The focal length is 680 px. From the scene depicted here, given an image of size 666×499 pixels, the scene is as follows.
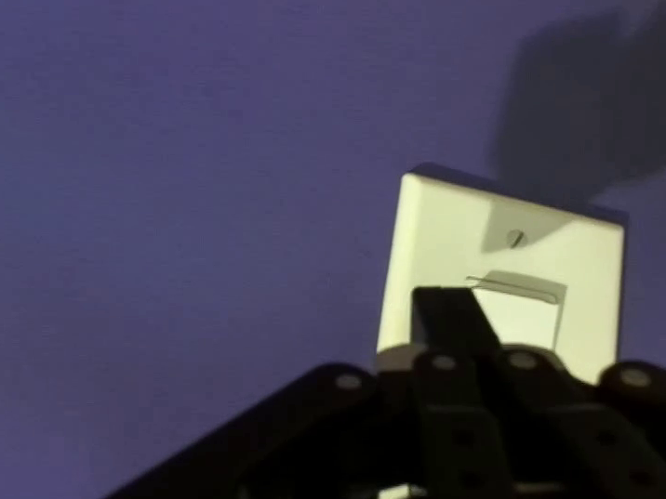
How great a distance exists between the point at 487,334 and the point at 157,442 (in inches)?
3.95

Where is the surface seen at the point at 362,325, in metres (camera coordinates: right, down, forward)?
(0.009, 0.023, 0.205)

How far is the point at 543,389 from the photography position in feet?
0.381

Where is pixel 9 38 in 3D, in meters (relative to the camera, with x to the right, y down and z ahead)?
(-0.091, -0.060, 0.192)

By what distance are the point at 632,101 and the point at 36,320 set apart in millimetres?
205

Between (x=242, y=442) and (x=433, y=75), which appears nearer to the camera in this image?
(x=242, y=442)

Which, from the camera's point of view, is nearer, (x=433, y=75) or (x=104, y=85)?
(x=104, y=85)

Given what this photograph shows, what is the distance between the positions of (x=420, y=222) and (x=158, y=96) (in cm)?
8.7

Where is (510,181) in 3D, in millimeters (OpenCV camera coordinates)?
(57, -22, 223)

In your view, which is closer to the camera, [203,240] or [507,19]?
[203,240]

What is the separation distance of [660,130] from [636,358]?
0.263 feet

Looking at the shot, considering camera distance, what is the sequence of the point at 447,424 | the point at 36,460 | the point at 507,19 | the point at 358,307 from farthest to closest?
1. the point at 507,19
2. the point at 358,307
3. the point at 36,460
4. the point at 447,424

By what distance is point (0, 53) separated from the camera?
0.626ft

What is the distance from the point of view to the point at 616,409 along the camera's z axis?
113mm

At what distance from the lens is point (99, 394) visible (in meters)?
0.186

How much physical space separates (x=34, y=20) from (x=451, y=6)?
129 mm

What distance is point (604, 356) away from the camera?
0.219 m

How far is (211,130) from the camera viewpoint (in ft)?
0.663

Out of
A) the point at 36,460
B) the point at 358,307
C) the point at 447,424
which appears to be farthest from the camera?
the point at 358,307

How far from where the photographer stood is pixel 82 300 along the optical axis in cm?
18.8

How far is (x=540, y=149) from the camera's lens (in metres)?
0.227

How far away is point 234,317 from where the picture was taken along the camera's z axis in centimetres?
19.7

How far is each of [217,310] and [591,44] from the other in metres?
0.157
